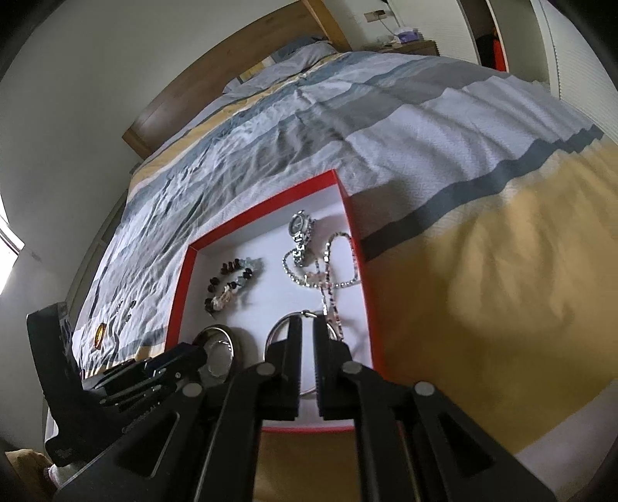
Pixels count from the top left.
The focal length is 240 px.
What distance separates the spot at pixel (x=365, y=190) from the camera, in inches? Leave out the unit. 8.7
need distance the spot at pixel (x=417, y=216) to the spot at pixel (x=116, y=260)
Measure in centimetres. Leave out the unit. 94.6
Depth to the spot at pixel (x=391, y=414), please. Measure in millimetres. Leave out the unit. 54
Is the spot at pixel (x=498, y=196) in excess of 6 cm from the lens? yep
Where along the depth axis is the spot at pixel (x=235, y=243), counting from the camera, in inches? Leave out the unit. 10.8
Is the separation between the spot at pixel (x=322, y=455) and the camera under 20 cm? yep
